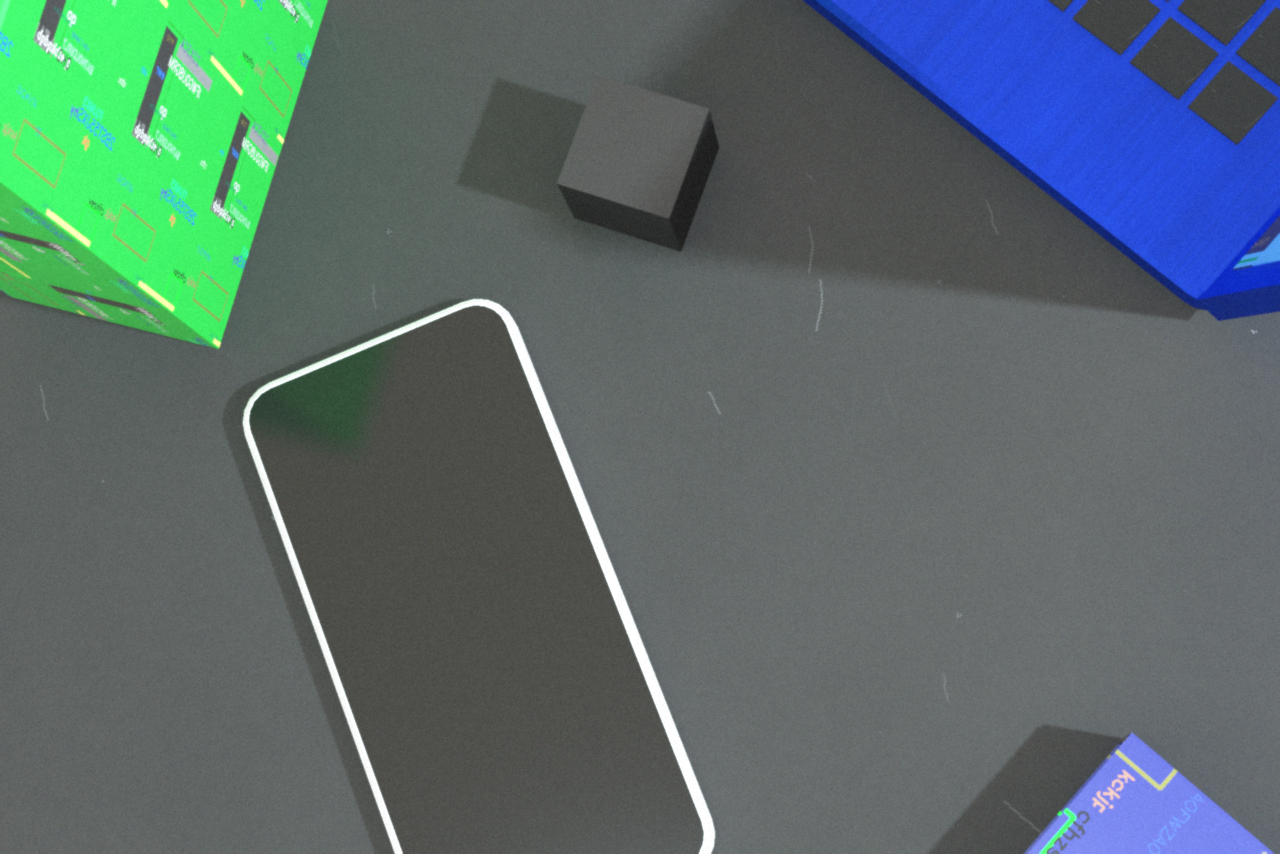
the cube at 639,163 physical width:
3.8 cm
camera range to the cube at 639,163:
56.5 cm
